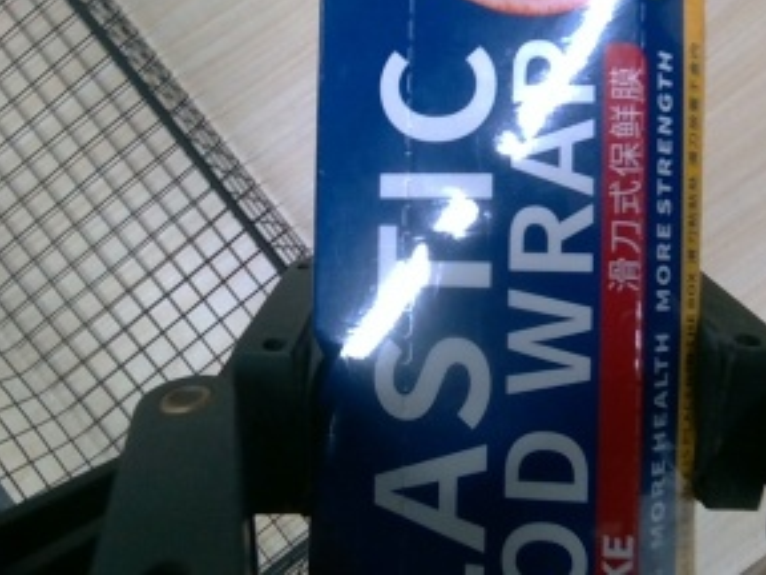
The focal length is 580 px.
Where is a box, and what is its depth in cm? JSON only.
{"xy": [514, 46], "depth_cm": 7.4}
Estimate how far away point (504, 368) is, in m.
0.075
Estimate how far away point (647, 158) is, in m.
0.073
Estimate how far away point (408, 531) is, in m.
0.076
